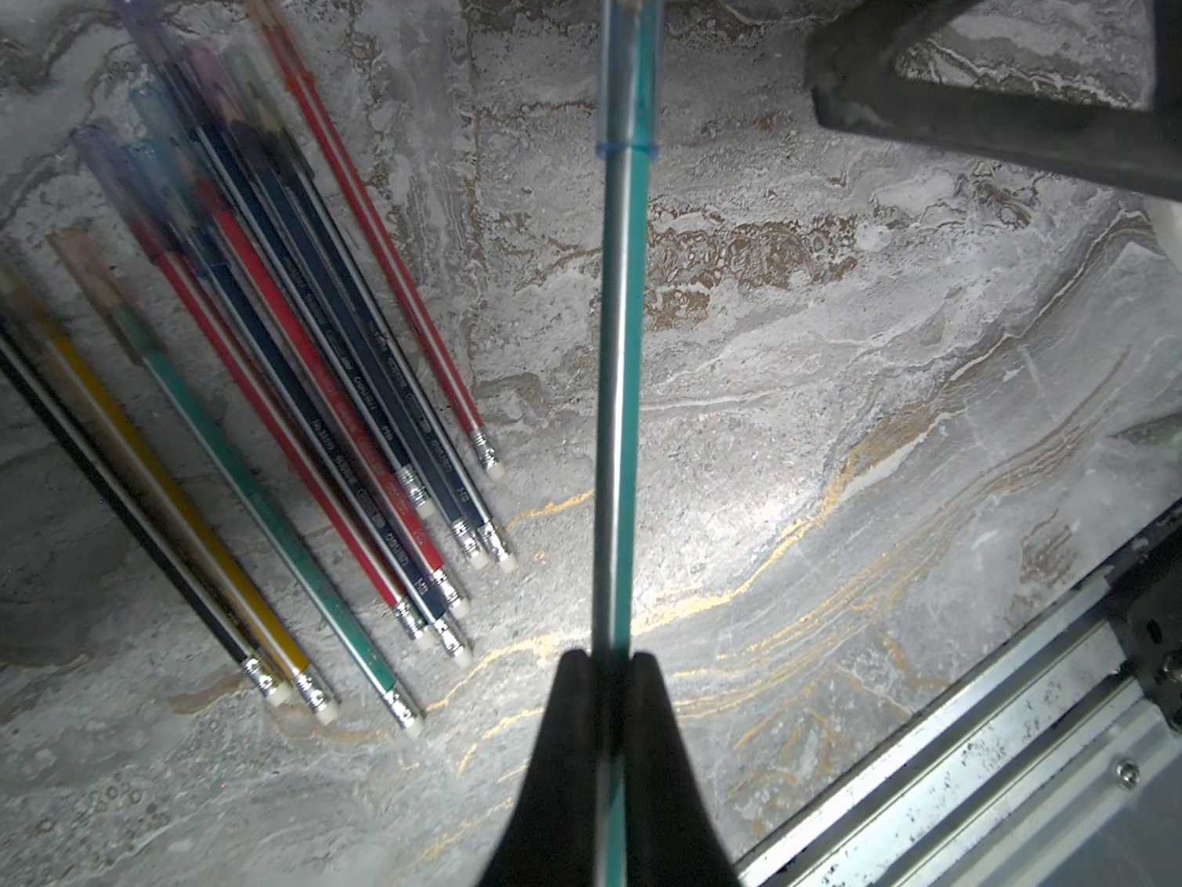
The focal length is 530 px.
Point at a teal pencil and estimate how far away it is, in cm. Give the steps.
Location: (133, 333)
Edge pixels: (61, 231), (417, 735)
Apparent span = √((417 - 61)² + (735 - 231)²) = 617 px
Physical span ≈ 20.3 cm
Depth = focal length · physical span / apparent span = 530 · 20.3 / 617 = 17.4 cm
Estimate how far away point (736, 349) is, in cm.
21.6
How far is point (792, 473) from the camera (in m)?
0.219
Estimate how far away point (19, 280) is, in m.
0.177
